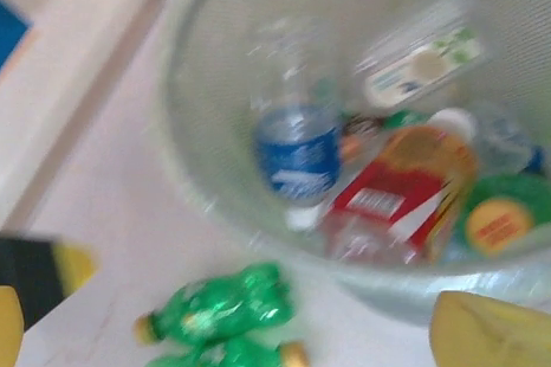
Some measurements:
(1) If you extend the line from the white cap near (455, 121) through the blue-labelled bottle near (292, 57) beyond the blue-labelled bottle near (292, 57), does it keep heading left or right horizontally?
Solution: Left
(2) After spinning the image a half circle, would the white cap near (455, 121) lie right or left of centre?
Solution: Left
